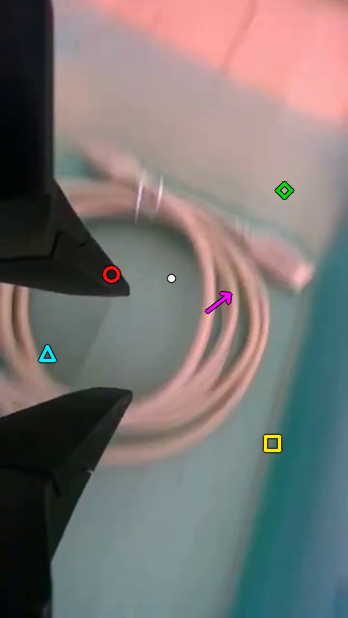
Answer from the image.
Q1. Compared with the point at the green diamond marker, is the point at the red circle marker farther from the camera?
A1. no

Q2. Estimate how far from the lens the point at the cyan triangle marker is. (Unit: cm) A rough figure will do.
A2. 16

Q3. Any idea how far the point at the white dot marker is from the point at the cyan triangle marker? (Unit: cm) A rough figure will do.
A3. 8

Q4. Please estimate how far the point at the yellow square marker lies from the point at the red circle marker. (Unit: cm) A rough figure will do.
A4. 13

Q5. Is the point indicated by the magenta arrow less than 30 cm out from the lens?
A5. yes

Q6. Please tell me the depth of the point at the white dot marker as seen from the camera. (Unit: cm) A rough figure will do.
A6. 18

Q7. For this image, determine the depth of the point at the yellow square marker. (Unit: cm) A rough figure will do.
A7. 16

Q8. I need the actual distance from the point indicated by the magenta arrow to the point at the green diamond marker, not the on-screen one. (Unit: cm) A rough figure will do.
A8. 9

